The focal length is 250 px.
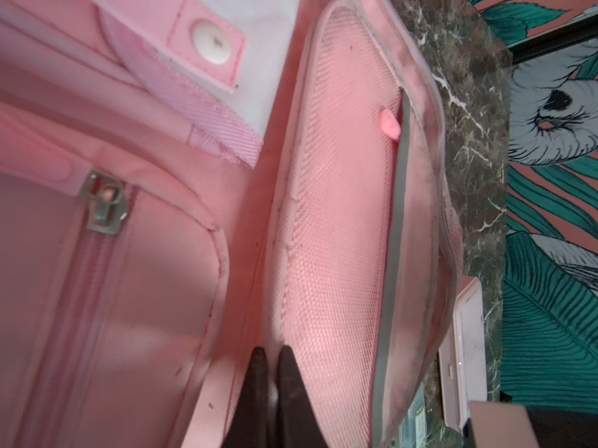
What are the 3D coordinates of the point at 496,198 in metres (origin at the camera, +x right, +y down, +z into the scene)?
(0.379, -0.048, 0.531)

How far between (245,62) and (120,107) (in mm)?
46

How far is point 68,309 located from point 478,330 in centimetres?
47.9

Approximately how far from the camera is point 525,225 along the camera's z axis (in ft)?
2.034

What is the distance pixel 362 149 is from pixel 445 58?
0.327m

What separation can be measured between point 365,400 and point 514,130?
2.365 ft

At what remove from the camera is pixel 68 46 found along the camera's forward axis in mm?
62

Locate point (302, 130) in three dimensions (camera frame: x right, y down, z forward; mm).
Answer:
(1, -35, 100)

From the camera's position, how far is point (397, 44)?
0.171 metres

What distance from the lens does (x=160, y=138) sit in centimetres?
7.9

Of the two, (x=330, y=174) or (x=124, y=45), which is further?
(x=330, y=174)

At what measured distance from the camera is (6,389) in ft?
0.212

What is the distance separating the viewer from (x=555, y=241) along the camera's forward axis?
0.587 meters

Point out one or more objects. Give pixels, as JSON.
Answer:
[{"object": "mesh side pocket", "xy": [339, 232]}]

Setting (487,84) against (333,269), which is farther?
(487,84)

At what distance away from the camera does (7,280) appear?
6.1 cm

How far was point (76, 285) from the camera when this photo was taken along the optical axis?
2.79 inches

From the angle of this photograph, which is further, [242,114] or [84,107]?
[242,114]
